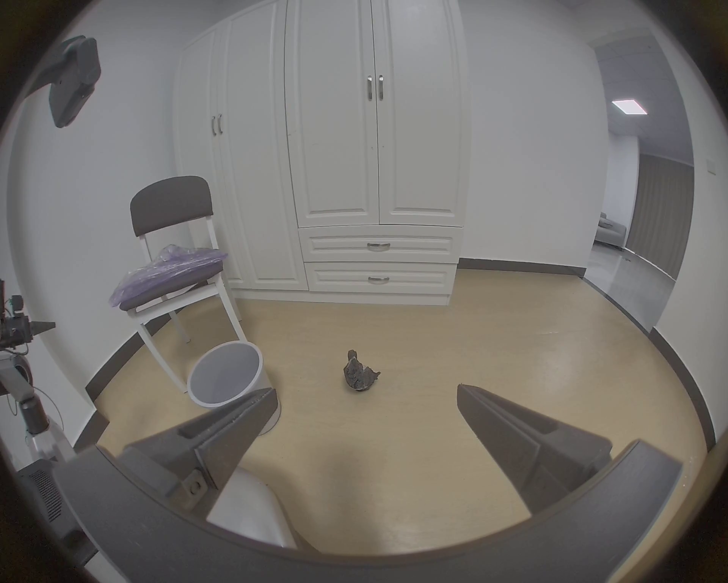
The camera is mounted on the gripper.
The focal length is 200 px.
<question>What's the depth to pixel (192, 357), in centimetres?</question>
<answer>Roughly 74.4 cm</answer>
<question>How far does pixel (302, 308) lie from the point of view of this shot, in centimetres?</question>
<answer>Roughly 111.2 cm</answer>
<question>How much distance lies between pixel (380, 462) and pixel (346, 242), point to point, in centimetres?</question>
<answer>Roughly 87.2 cm</answer>
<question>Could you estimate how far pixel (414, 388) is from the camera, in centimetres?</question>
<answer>Roughly 64.1 cm</answer>
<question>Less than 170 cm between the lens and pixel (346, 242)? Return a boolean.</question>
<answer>True</answer>
